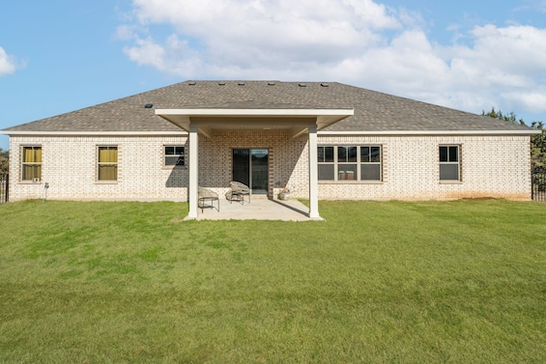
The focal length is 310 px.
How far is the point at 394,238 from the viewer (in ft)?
24.5

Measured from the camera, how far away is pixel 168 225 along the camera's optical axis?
8640 millimetres

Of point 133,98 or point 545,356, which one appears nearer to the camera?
point 545,356

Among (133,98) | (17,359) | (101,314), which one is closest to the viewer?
(17,359)

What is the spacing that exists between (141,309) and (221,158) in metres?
10.7

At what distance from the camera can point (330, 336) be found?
134 inches

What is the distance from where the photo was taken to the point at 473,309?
4.07 m

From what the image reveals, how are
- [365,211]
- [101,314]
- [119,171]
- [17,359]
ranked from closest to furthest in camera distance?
[17,359] < [101,314] < [365,211] < [119,171]

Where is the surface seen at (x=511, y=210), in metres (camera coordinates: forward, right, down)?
(11.75, 8.78, 1.03)

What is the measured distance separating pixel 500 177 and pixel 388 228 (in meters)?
9.67

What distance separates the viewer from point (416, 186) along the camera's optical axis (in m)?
14.6

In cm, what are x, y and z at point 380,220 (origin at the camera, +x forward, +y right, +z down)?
(950, 323, 117)

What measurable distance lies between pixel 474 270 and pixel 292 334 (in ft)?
12.5

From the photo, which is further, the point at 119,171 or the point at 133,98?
the point at 133,98

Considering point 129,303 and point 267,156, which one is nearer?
point 129,303

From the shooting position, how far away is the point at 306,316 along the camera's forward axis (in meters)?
3.86

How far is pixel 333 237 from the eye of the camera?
7.53 metres

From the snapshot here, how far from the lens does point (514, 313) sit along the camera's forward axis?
156 inches

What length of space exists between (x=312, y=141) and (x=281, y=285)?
5.68m

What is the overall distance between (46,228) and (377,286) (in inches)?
346

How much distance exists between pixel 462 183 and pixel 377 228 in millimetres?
8612

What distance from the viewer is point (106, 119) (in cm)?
1478

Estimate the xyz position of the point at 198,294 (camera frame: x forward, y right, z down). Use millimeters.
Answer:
(4512, -1094, 1639)
